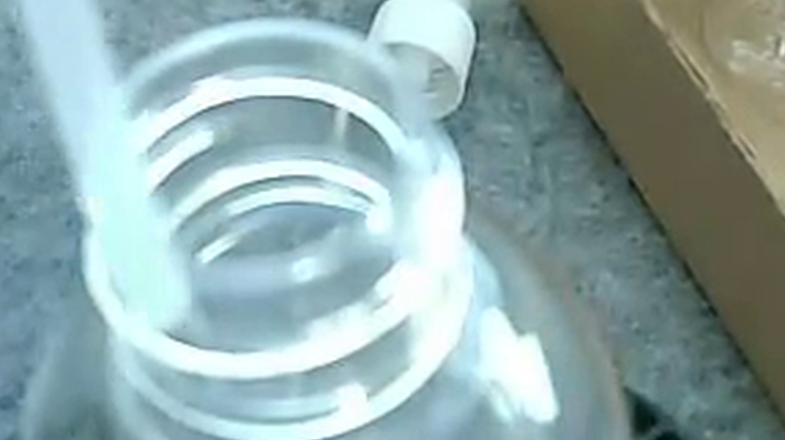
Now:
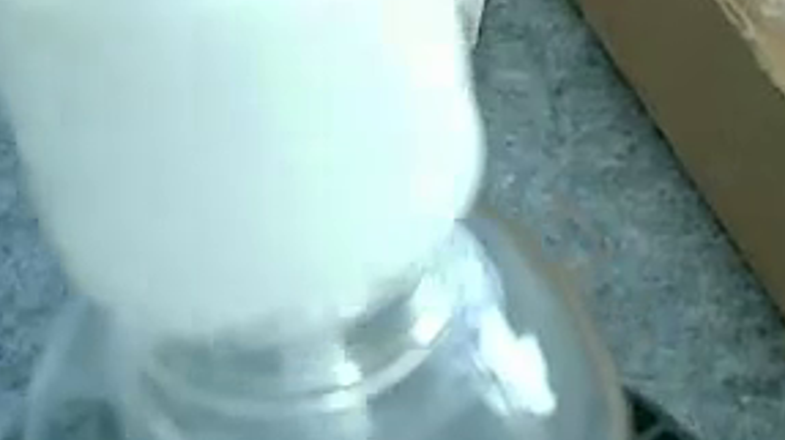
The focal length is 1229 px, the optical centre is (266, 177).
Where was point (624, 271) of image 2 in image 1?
[599, 313]
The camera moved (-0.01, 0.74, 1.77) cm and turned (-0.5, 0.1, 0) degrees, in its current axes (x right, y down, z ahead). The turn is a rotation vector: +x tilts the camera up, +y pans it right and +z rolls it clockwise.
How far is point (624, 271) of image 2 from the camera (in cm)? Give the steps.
Match in image 1: (599, 313)
Lens distortion: small
With the camera's turn undone = (599, 313) rotated by (0.5, -0.1, 0) degrees = (596, 302)
Shift in y = 302 - 271 = 31 px
Pixels from centre = 302 - 177 = 125 px
Depth = (focal length * move down - pixels from centre * move ahead) / shift = (1229 * 0.74 - 125 * 1.77) / 31 = (909.46 - 221.25) / 31 = 688.21 / 31 = 22.2 cm
